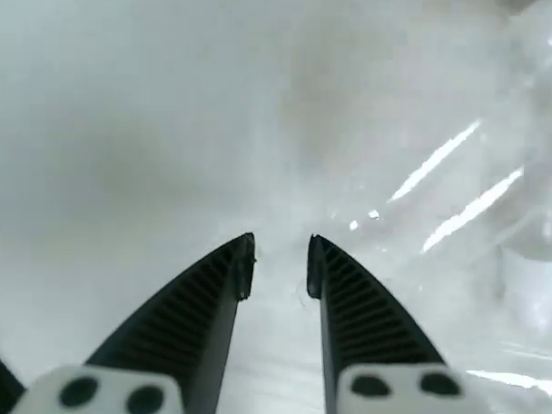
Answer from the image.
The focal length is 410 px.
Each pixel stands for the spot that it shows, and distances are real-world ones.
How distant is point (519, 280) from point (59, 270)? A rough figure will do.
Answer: 18 cm.
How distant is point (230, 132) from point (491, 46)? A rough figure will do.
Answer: 9 cm.
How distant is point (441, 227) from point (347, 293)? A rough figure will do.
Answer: 6 cm.
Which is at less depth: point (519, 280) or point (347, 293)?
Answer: Point (347, 293).
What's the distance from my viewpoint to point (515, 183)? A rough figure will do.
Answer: 15 cm.
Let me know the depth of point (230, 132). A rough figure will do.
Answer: 14 cm.
